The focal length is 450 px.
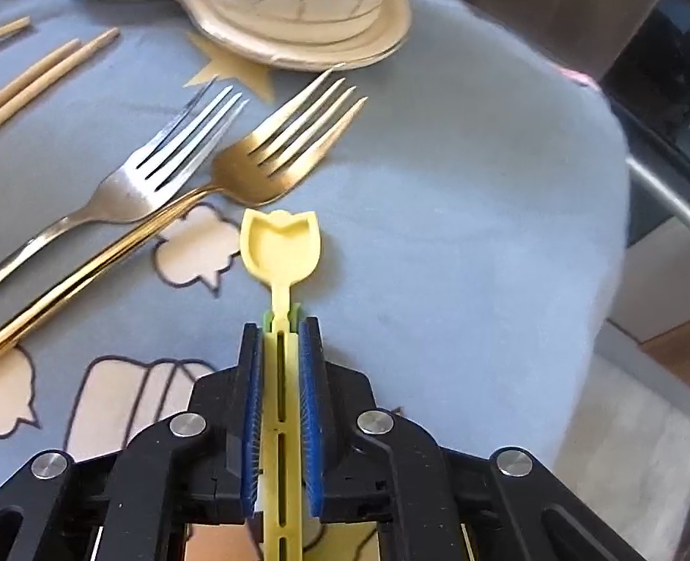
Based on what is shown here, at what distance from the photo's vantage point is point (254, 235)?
0.469 feet

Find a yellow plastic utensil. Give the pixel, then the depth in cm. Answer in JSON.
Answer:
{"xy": [281, 248], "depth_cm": 14.3}

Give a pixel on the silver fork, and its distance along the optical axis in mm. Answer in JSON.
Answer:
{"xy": [108, 204], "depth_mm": 136}

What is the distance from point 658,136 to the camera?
0.390m

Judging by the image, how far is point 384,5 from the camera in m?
0.171

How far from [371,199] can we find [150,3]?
5.69 inches

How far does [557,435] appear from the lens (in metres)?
0.146

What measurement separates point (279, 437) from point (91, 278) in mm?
75

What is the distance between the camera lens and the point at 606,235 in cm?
18.5

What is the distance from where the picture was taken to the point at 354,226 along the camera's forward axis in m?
0.155

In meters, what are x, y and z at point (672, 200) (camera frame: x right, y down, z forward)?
(0.364, -0.072, 0.396)

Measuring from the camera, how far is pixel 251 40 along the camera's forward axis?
14.9 centimetres

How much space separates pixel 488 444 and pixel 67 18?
253mm

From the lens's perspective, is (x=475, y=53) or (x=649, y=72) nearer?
(x=475, y=53)

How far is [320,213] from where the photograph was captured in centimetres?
15.4

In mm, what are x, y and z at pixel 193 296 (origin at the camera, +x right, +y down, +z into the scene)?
(-46, 6, 133)

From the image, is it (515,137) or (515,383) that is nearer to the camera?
(515,383)

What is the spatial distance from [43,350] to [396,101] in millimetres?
164

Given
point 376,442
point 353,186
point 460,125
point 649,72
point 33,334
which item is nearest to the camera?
point 376,442
